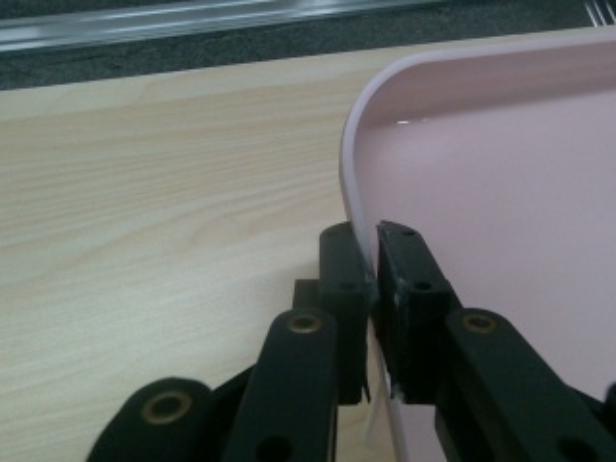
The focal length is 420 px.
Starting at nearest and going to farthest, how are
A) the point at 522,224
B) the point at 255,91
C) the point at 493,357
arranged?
the point at 493,357
the point at 522,224
the point at 255,91

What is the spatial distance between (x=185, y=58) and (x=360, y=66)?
86.6 centimetres

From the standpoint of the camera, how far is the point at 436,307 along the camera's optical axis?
75 millimetres

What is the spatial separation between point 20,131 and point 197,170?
10.3 cm

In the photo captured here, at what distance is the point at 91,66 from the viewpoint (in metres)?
0.989

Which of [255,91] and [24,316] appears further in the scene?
[255,91]

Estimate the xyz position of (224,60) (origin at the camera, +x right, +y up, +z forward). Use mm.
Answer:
(-205, 420, 1036)

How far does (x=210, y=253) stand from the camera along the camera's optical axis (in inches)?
9.58

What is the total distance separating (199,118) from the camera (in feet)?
0.862

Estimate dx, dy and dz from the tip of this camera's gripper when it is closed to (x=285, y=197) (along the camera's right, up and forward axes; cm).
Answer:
(-2.8, 2.8, 14.3)

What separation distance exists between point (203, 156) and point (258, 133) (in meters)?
0.037

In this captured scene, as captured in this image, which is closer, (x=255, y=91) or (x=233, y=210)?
(x=233, y=210)

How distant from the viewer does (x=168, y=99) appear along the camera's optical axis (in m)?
0.264

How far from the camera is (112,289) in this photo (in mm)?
233

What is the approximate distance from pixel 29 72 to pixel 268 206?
998 mm

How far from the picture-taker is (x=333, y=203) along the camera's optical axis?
0.258 meters

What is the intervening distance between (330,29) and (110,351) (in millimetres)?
1065

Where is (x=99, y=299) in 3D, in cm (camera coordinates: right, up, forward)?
(-11.3, -3.7, 23.1)

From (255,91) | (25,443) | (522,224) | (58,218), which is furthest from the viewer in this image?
(255,91)

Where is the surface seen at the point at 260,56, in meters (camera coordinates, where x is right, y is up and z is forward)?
(-0.117, 0.437, 1.051)

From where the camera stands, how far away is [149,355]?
0.227 metres

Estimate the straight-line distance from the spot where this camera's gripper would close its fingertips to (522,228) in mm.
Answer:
83

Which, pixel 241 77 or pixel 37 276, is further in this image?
pixel 241 77

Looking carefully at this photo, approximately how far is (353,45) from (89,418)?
3.540 feet

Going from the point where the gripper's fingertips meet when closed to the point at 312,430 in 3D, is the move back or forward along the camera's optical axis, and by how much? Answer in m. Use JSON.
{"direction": "back", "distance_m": 0.062}

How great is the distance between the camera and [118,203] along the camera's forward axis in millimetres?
245

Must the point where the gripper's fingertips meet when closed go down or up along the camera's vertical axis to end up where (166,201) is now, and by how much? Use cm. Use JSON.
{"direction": "up", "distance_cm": 2.5}
